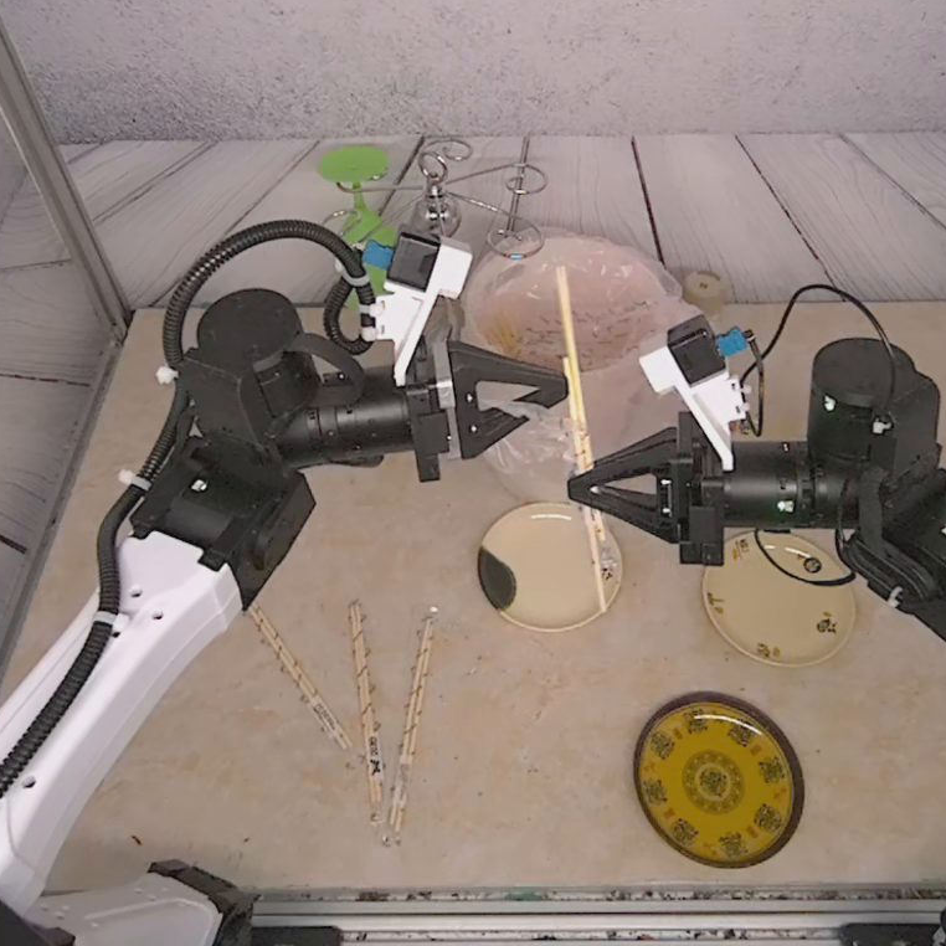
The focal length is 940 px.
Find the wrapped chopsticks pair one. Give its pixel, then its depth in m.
(272, 635), 0.939 m
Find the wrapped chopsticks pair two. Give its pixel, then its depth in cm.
(363, 684), 90.7 cm
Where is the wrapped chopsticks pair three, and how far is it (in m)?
(392, 823), 0.823 m
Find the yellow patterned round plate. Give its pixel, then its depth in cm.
(719, 779), 85.0 cm
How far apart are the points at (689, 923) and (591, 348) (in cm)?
52.3
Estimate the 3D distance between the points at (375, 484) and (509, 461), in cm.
27.0
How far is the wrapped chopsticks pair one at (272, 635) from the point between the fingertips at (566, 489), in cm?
45.0
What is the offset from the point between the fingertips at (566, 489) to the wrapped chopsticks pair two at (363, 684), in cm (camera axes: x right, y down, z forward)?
-18.1, 22.1, 27.3
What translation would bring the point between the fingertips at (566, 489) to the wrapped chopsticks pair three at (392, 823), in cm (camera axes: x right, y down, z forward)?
-14.1, 31.5, 18.8
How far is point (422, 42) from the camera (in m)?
0.998
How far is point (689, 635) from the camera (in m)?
0.943
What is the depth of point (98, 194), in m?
1.133
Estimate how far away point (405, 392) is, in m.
0.544
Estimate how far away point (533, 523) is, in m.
1.006
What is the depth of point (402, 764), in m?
0.852
